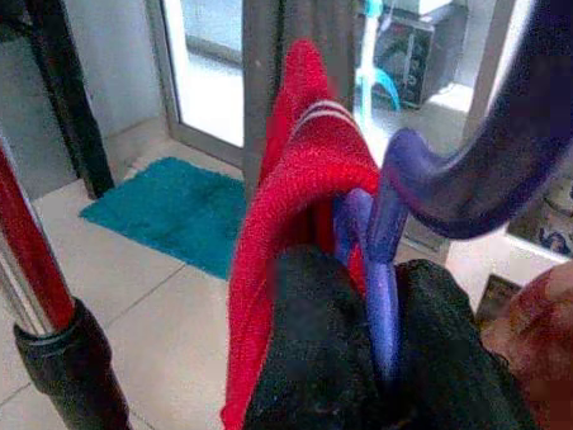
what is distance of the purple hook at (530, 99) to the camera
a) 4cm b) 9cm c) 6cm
c
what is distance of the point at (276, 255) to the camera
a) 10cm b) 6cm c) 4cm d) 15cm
a
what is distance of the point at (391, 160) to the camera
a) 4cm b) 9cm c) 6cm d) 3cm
c
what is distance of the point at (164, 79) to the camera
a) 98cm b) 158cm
b
